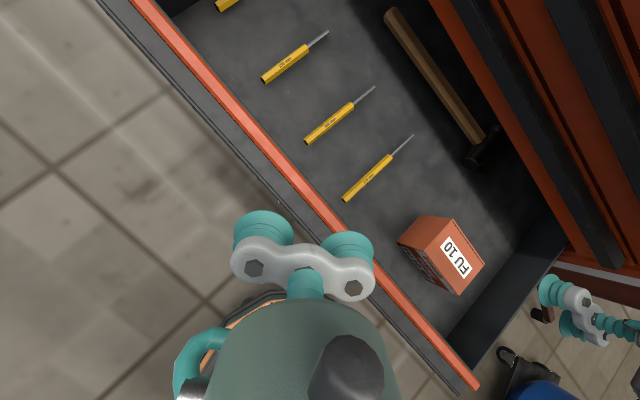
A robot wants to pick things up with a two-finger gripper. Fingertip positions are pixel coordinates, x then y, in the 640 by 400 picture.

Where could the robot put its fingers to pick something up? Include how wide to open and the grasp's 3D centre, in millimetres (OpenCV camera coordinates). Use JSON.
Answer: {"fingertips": [[334, 104], [347, 123]], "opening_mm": 36, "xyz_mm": [33, -135, 362]}

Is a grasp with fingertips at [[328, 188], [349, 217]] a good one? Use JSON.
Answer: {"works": false, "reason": "slips"}

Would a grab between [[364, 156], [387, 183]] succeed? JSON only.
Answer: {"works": true}

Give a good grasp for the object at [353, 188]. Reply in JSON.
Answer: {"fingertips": [[367, 161], [379, 182]]}

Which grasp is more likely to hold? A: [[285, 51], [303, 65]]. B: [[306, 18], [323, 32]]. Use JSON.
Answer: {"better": "A", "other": "finger_hits_object"}

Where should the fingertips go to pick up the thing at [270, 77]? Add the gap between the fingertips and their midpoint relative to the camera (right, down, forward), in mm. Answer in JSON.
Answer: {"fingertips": [[283, 47], [299, 70]], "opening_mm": 38, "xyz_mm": [-42, -206, 338]}

